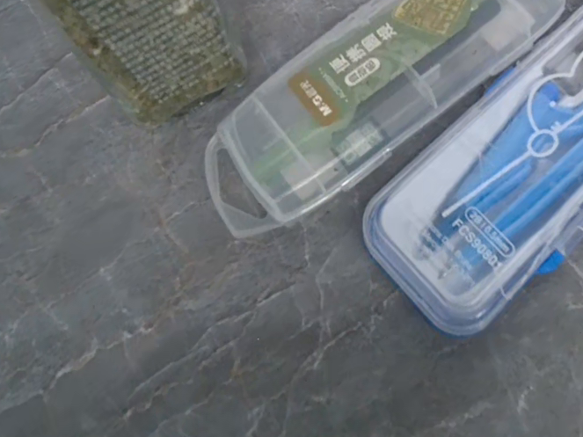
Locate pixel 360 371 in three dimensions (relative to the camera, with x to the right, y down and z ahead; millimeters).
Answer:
(23, 43, 180)

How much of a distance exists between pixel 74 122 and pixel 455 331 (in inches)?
5.86

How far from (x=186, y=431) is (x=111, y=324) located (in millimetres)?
39

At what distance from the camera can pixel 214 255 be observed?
203 mm

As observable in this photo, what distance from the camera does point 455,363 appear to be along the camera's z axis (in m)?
0.17

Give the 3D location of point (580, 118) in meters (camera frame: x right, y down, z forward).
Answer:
(0.095, -0.031, 0.176)

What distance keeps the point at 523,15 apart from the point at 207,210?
12.5cm

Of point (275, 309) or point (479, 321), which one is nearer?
point (479, 321)

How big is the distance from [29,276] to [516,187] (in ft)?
0.51

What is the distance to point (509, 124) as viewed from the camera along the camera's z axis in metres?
0.18

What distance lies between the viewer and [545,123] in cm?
17.8

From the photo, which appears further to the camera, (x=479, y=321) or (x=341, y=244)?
(x=341, y=244)

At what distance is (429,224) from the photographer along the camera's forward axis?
173 millimetres

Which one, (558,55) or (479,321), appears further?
(558,55)

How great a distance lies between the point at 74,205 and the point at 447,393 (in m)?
0.13

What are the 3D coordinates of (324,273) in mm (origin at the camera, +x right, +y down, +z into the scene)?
(13, 16, 193)

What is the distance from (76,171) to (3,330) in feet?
0.17

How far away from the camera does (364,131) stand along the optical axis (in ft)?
0.62

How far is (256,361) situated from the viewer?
0.618 ft

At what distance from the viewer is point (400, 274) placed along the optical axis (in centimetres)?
17.6

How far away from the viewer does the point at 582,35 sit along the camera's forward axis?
18.6cm
